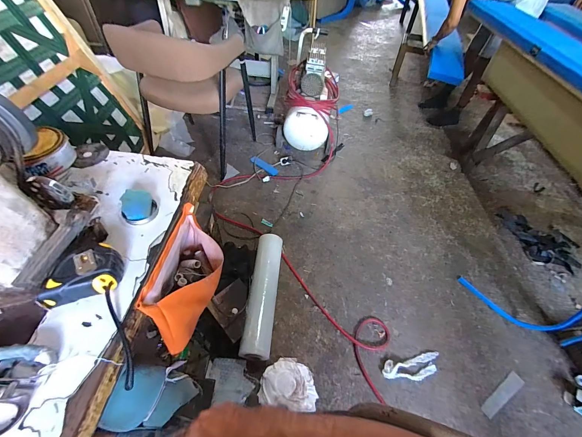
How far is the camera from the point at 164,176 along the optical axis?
0.536 m

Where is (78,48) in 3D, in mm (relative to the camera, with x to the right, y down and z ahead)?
(-1078, -862, 1386)

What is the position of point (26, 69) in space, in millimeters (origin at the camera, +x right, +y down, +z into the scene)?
(-1096, -617, 1133)

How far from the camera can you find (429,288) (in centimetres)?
124.5

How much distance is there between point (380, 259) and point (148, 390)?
111.9 cm

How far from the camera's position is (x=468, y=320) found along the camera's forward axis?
1.162 meters

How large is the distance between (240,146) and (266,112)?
17.58 inches

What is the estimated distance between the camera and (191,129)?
202.1 cm

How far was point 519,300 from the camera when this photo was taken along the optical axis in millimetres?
1217

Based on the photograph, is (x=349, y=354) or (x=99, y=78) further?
(x=99, y=78)

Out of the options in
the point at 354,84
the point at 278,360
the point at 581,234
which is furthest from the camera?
the point at 354,84

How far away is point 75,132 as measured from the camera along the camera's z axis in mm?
1305

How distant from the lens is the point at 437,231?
58.34 inches

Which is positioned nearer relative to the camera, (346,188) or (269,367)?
(269,367)

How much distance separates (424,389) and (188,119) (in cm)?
212.0

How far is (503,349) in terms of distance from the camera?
109.3cm

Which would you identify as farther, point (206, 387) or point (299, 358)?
point (299, 358)

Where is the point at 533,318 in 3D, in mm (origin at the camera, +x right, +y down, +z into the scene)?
(1038, 428, 1173)

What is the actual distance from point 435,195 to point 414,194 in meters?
0.125

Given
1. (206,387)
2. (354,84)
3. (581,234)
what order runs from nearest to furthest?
(206,387), (581,234), (354,84)

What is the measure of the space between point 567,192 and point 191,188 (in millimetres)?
2241

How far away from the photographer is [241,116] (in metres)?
2.142

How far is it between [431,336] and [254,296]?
28.99 inches
